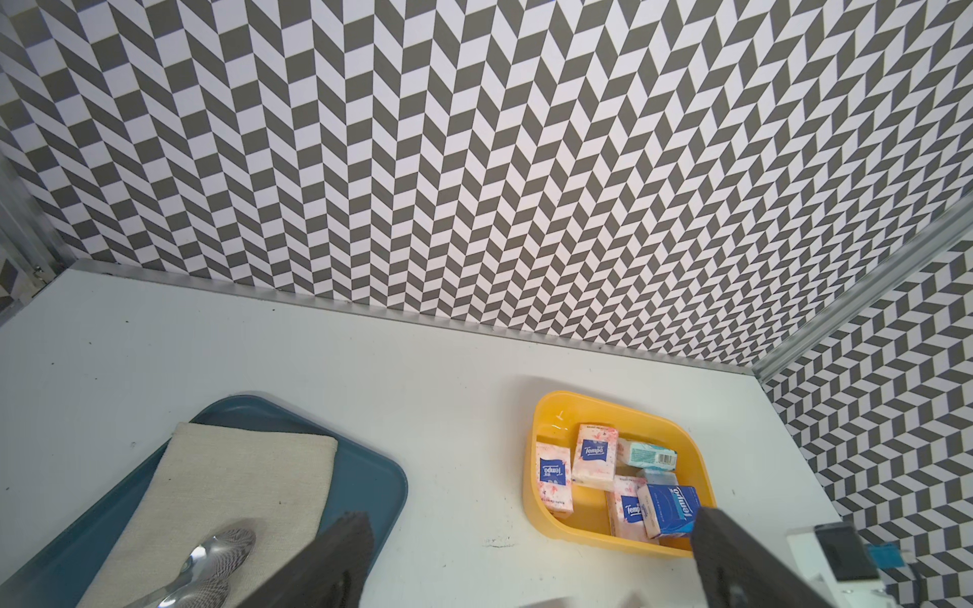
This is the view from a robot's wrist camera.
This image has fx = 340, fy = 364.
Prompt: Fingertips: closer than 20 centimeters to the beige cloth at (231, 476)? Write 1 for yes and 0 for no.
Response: 0

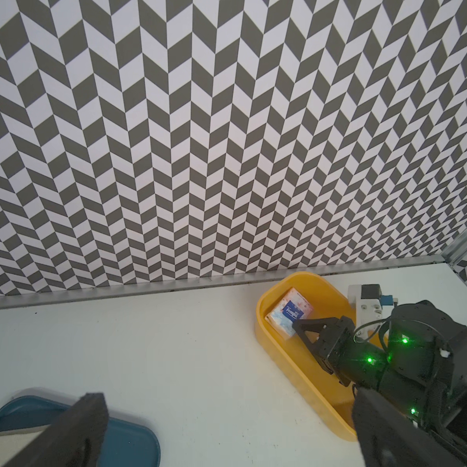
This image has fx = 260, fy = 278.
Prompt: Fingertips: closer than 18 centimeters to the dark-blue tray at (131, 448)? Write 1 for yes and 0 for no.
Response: 0

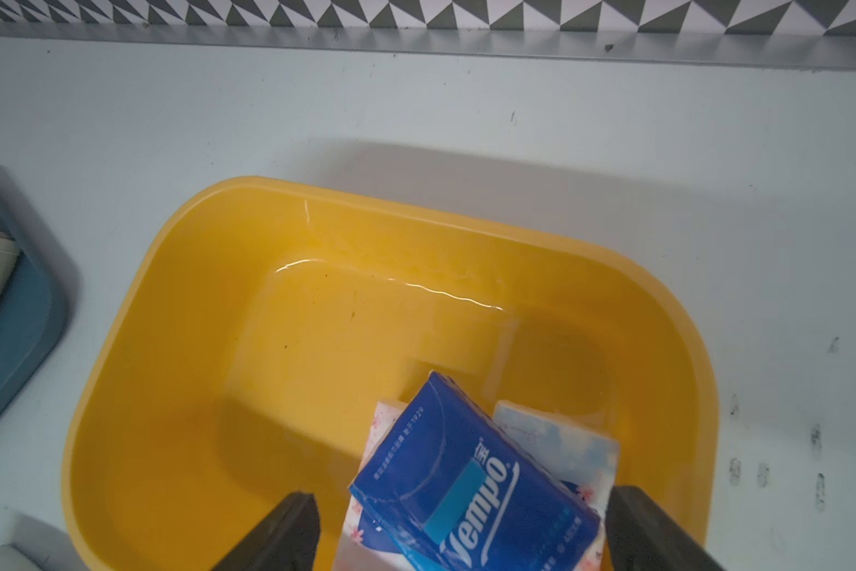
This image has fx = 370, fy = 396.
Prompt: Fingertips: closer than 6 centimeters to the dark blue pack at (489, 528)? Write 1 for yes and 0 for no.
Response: 1

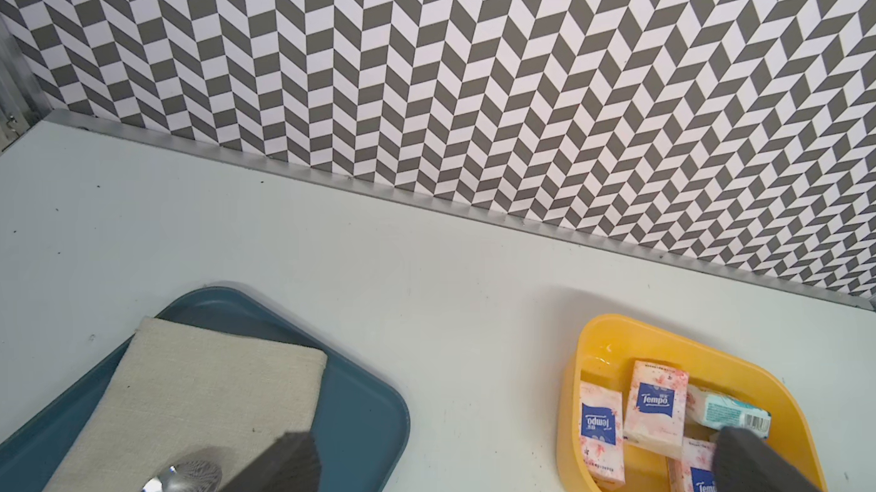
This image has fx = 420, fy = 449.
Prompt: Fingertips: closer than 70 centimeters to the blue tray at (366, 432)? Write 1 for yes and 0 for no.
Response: 1

